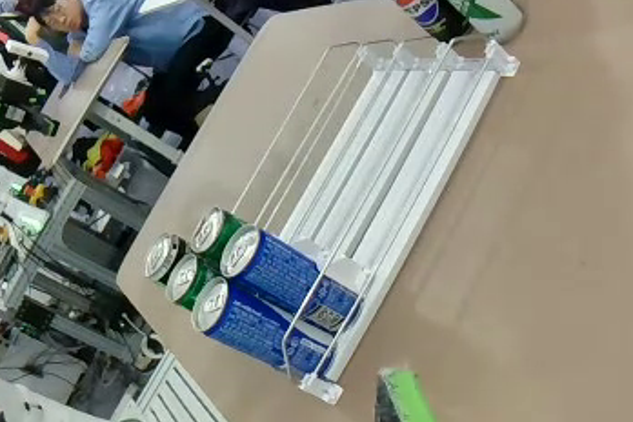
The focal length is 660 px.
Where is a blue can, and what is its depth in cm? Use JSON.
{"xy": [233, 317], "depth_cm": 55.9}
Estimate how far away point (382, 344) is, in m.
0.584
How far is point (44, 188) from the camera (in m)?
3.001
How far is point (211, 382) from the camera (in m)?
0.780
